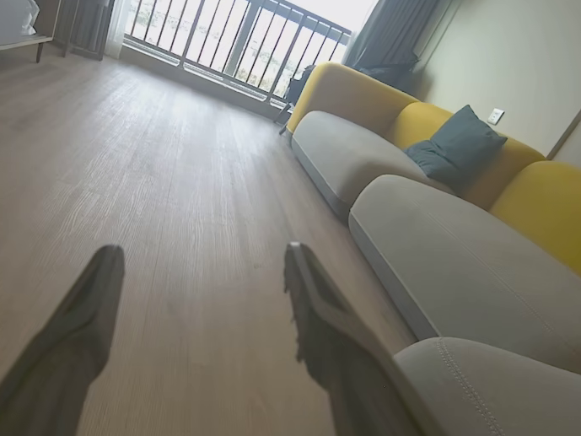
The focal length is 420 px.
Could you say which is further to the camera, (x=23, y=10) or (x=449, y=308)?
(x=23, y=10)

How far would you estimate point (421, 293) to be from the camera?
4.396ft

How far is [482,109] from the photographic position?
273.4 centimetres

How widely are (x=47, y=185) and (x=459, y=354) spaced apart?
1113 millimetres

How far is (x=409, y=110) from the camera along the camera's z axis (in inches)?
109.44

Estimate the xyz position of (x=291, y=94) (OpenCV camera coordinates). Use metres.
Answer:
(0.000, -0.966, 3.262)

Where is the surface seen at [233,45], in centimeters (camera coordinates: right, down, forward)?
(-48.1, -146.1, 344.2)

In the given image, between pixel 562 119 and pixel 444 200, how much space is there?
41.69 inches

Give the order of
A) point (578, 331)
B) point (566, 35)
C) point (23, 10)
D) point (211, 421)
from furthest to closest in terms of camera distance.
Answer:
point (566, 35), point (23, 10), point (578, 331), point (211, 421)

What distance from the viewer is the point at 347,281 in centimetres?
151.2

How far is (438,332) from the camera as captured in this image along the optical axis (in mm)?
1226

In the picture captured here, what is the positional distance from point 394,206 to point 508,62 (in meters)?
1.651

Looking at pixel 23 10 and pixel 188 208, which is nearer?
pixel 188 208

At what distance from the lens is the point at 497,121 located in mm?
2598

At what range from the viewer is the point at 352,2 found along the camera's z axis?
11.600 feet

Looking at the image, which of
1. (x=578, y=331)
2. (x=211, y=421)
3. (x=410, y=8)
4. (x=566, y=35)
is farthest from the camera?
(x=410, y=8)

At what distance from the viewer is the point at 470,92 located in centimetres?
287.2

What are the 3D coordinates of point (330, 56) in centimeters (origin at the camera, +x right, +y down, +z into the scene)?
(33.9, -140.3, 367.0)

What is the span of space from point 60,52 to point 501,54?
9.157ft

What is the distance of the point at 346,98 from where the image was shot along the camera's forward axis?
283.0 cm

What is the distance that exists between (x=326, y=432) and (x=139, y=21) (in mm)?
3344

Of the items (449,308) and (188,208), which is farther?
(188,208)

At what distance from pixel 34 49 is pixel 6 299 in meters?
2.217
